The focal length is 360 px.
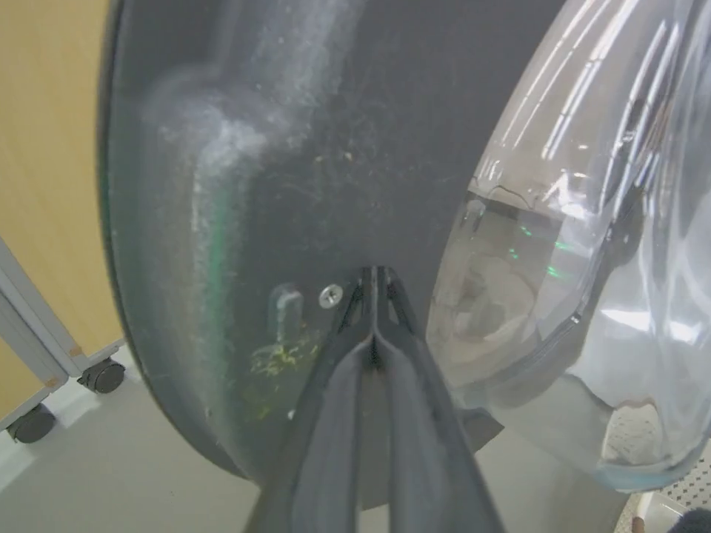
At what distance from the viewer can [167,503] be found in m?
0.54

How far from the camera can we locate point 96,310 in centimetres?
66.0

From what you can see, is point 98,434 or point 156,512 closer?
point 156,512

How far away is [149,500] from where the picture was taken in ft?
1.79

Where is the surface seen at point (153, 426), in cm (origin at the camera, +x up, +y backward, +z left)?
(-27.8, -64.3, 35.0)

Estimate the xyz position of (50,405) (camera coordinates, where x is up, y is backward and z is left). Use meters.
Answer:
(-0.260, -0.691, 0.570)

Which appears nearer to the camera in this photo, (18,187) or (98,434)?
(18,187)

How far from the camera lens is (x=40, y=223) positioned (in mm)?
564

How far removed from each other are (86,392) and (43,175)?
414 millimetres

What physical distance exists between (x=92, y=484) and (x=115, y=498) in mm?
54

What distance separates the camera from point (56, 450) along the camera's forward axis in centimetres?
62.0

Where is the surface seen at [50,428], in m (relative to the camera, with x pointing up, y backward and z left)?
(-0.286, -0.647, 0.535)

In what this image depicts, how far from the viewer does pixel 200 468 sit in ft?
1.89

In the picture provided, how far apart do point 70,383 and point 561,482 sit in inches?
35.07

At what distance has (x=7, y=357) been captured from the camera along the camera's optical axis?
1.880ft

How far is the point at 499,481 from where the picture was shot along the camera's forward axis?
524mm

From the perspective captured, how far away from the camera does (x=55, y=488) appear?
56.9cm

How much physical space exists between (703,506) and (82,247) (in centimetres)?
99.9

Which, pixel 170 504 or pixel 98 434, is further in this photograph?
pixel 98 434

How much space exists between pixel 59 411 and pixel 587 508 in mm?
892

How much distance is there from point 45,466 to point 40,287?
293 mm
